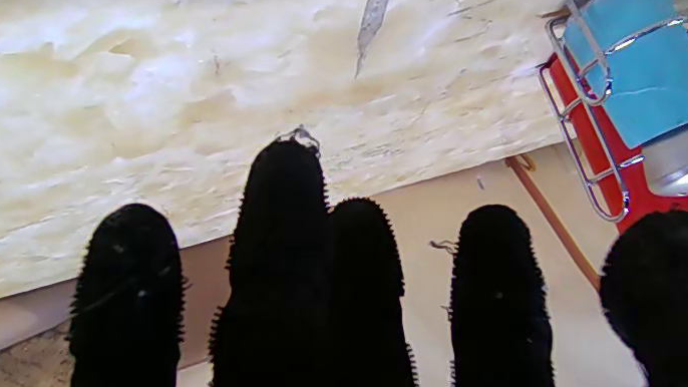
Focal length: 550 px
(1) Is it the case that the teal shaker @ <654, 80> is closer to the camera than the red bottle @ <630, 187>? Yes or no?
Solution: Yes
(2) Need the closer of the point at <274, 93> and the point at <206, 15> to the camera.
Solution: The point at <206, 15>
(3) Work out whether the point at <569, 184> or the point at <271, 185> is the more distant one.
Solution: The point at <569, 184>
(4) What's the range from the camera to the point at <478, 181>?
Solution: 0.497 meters
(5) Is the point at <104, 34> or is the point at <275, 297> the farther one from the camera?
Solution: The point at <104, 34>
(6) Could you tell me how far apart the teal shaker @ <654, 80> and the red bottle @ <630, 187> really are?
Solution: 0.071 meters
